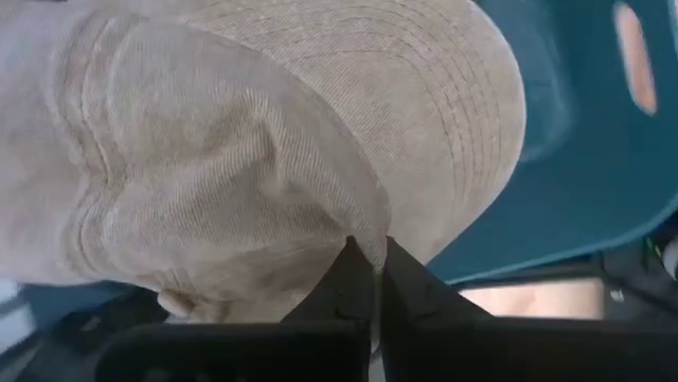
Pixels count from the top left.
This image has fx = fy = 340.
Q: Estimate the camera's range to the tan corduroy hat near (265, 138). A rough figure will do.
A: approx. 11 cm
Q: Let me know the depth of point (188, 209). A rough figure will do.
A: approx. 12 cm
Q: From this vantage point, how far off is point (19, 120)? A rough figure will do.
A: approx. 13 cm
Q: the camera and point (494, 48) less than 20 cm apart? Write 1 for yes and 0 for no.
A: 1
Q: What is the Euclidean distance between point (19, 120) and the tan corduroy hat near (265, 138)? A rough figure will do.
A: approx. 10 cm
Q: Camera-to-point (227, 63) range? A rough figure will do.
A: approx. 12 cm
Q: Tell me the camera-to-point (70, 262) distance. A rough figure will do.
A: approx. 13 cm
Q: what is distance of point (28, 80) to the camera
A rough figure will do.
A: approx. 12 cm
